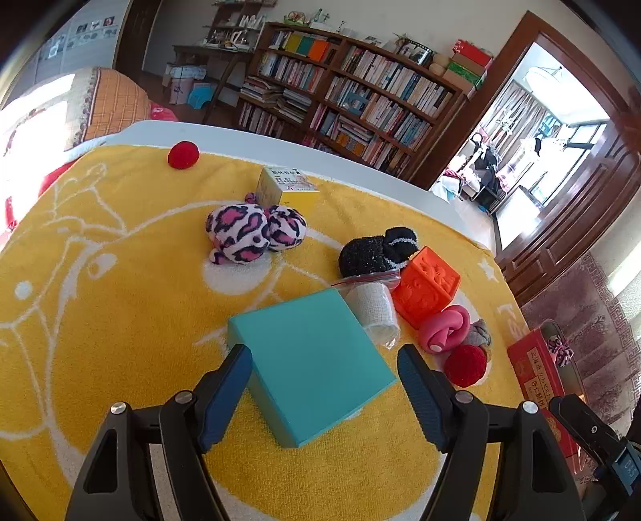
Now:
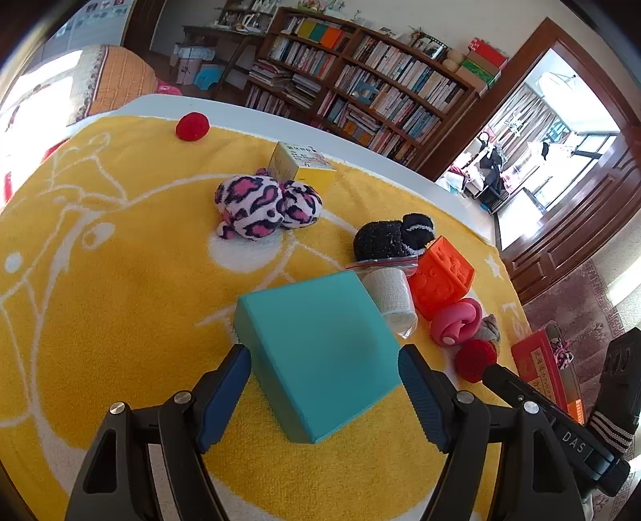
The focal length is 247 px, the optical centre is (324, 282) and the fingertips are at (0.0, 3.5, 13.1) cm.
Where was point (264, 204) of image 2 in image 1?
[249, 231]
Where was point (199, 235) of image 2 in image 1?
[193, 261]
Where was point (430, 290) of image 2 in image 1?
[415, 300]
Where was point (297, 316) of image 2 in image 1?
[281, 333]
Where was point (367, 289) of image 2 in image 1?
[349, 305]
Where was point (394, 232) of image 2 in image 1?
[376, 248]
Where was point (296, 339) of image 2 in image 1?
[280, 355]
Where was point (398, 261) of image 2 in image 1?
[380, 275]
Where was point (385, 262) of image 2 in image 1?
[367, 277]
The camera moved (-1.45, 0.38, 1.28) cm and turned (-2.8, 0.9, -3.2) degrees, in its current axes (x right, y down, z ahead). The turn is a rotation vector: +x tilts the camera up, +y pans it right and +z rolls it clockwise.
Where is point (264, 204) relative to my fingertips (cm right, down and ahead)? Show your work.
Same point in image 1: (249, 231)
Lens distortion: small
With the camera's turn undone = (249, 231) rotated by (2.8, -0.9, 3.2) degrees = (247, 214)
Parallax in x = 247 - 264 = -17 px
Pixels from centre = 247 - 324 = -77 px
Depth = (focal length · move right - pixels from centre · move ahead) / parallax = (247 · (-1.45) - (-77) · 1.28) / (-17) = (-358.15 - (-98.56)) / (-17) = -259.59 / (-17) = 15.3 cm
Right of the camera ≈ -3.9 cm
Down from the camera ≈ -5.1 cm
Offset = (right, down, depth) - fingertips = (-3.9, -5.1, 15.3) - (0.0, 3.5, 13.1) = (-3.9, -8.6, 2.2) cm
Between the fingers? no
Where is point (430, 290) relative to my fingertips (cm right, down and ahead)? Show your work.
Same point in image 1: (415, 300)
Lens distortion: too large to triangulate
Depth by eye ≈ 21.0 cm
Right of the camera ≈ 9.6 cm
Down from the camera ≈ 0.7 cm
Offset = (right, down, depth) - fingertips = (9.6, 0.7, 21.0) - (0.0, 3.5, 13.1) = (9.6, -2.8, 7.9) cm
Between the fingers? no
